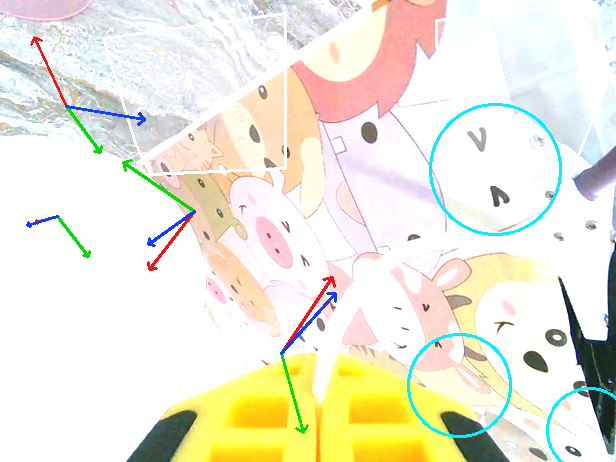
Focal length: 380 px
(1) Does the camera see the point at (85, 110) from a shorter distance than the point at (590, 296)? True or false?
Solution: false
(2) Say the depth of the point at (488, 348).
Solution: about 0.124 meters
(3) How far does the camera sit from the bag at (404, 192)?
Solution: about 0.118 meters
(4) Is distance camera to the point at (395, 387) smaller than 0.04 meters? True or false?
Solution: false
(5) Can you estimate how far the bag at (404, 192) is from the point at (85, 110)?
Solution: about 0.257 meters
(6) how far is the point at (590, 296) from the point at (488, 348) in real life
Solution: about 0.041 meters
